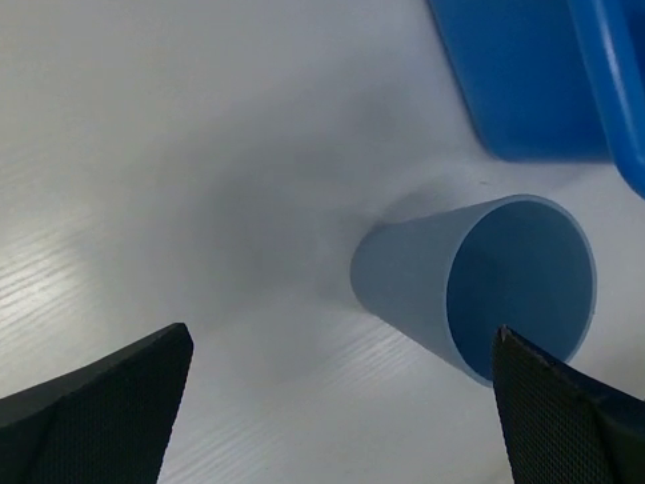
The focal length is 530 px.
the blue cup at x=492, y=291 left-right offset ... Right 8.3 centimetres
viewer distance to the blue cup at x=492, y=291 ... 30.3 centimetres
